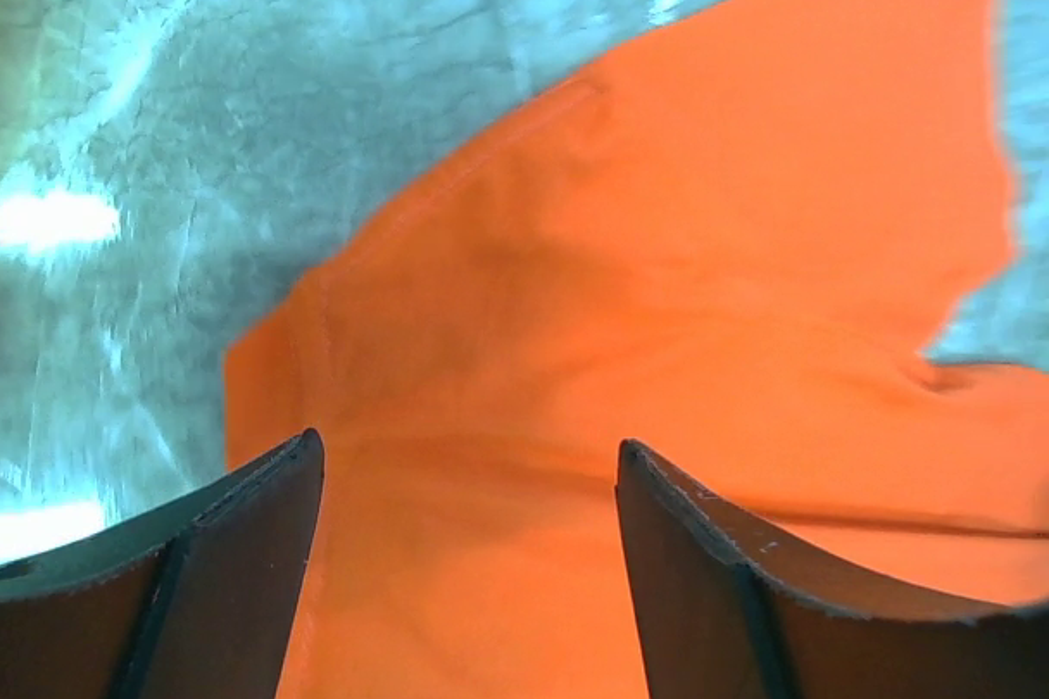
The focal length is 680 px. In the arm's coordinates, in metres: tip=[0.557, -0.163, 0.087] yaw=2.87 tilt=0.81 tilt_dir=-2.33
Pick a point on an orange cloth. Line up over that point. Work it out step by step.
Orange cloth: at (701, 256)
Spot straight below the gripper: (387, 395)
Error right in the image ≈ 0.114 m
Error up in the image ≈ 0.041 m
Image right, in the arm's axes = (cos(yaw), sin(yaw)) = (cos(2.87), sin(2.87)) = (-0.963, 0.268)
Image up, in the arm's axes = (-sin(yaw), cos(yaw)) = (-0.268, -0.963)
Move = error right * image right + error up * image up = 0.114 * (-0.963, 0.268) + 0.041 * (-0.268, -0.963) = (-0.121, -0.009) m
Goal = tip + move = (0.557, -0.163) + (-0.121, -0.009) = (0.436, -0.172) m
Distance to move = sqrt((-0.121)^2 + (-0.009)^2) = 0.121 m
Already lined up (within 0.02 m)? 0.121 >= 0.02, so no
